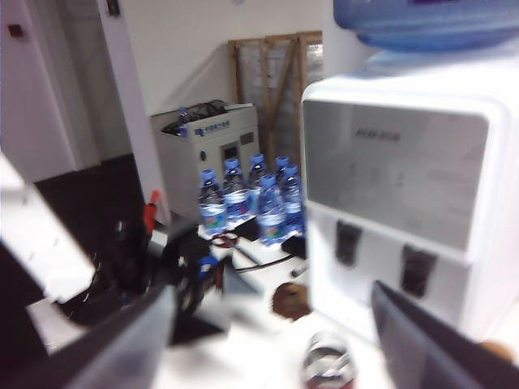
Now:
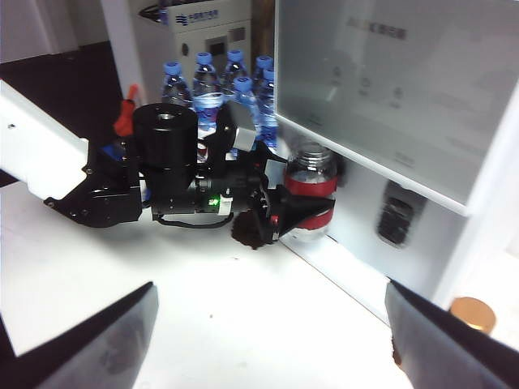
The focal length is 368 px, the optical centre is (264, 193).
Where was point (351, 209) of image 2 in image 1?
[377, 274]
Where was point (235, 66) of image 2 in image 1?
[258, 166]
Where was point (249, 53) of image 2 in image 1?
[258, 153]
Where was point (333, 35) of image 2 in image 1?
[346, 141]
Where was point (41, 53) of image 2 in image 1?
[67, 171]
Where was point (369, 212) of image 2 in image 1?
[393, 274]
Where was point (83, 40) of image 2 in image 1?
[103, 156]
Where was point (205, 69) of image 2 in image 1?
[233, 171]
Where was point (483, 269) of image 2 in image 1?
[502, 318]
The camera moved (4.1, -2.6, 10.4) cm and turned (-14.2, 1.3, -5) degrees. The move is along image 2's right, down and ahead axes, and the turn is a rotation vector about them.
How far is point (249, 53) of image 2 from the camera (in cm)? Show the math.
In image 1: (258, 153)
Lens distortion: small
Corrected for the turn = (258, 153) rotated by (14.2, -1.3, 5) degrees = (257, 55)
Disparity in x = 257 − 249 = 8 px, too small to triangulate
Depth ≈ 215.1 cm
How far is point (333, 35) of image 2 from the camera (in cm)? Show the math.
In image 1: (346, 141)
Lens distortion: small
Corrected for the turn = (346, 141) rotated by (14.2, -1.3, 5) degrees = (351, 51)
Disparity in x = 351 − 333 = 18 px
Pixels from centre = 351 − 264 = 87 px
Depth = (focal length × move right − pixels from centre × move ahead) / disparity = (368 × 4.1 − 87 × 10.4) / 18 = (1508.8 − 904.8) / 18 = 604 / 18 = 33.6 cm
